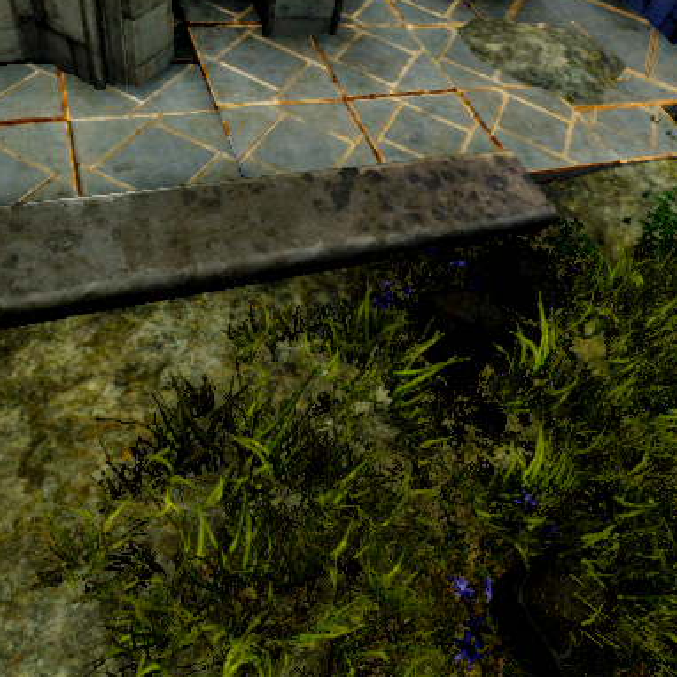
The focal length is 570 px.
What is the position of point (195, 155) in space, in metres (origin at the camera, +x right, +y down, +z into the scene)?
(-1.01, -1.31, 3.85)

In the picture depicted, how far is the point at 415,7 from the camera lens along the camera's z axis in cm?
553

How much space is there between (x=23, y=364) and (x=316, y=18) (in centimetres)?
374

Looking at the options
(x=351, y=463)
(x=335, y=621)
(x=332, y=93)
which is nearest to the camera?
(x=335, y=621)

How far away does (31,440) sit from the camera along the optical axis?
2.78 metres

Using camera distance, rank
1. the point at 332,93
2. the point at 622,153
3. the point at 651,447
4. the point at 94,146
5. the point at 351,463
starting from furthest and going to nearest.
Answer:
the point at 622,153 > the point at 332,93 > the point at 94,146 > the point at 651,447 > the point at 351,463

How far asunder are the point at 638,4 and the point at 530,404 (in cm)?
610

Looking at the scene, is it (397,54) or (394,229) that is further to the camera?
(397,54)

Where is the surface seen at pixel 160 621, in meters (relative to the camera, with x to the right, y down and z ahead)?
(-0.71, 1.10, 2.42)

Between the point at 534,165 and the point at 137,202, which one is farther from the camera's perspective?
the point at 534,165

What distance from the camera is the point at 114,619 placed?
7.36 ft

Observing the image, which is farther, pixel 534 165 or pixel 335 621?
pixel 534 165

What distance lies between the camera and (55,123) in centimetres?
375

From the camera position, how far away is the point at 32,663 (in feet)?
7.41

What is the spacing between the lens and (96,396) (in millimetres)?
2975

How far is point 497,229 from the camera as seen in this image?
4.00 m

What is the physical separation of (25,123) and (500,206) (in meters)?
3.38

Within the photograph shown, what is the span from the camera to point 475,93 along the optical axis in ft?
16.0

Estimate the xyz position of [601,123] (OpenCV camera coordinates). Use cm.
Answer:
(245, -202, 507)

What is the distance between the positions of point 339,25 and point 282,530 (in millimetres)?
4522

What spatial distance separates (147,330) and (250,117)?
6.20 ft

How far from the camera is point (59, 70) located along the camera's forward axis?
402cm

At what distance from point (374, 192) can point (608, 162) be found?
2.30 metres
